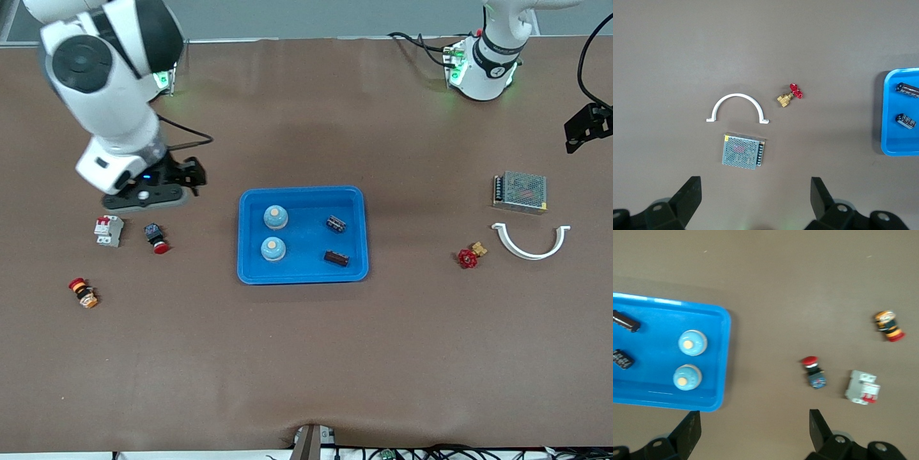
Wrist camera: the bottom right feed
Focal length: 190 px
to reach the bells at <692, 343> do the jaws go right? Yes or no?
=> No.
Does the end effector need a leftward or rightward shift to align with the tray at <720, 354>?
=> Left.
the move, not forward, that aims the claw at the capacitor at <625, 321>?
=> Left 31.7 centimetres, then up 8.4 centimetres.
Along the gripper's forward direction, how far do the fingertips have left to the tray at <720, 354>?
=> 28.4 centimetres.
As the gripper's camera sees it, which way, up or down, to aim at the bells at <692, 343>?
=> Up.
